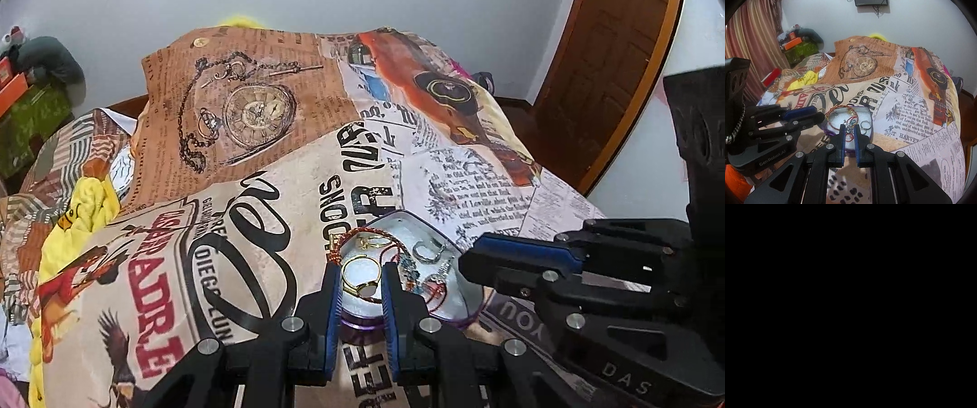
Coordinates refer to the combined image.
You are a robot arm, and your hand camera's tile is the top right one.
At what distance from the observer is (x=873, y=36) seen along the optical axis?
104.0 cm

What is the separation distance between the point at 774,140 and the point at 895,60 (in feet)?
1.69

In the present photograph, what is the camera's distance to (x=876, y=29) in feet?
3.08

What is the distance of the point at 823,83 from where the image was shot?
0.51 meters

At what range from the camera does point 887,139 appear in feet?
0.56

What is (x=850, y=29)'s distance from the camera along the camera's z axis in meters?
1.07

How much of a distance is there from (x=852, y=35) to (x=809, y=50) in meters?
0.73

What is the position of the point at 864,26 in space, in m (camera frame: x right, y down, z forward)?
(0.222, -1.018, 0.968)

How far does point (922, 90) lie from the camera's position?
276mm

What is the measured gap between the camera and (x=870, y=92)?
0.824 feet

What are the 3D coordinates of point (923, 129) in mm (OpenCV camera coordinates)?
(169, 58, 163)

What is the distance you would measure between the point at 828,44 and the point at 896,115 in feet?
5.33

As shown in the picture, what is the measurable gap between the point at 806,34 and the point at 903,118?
1.61m

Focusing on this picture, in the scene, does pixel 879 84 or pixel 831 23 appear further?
pixel 831 23

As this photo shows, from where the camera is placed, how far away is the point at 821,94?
11.20 inches

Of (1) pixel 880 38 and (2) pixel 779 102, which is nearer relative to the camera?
(2) pixel 779 102

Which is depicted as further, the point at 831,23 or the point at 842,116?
the point at 831,23
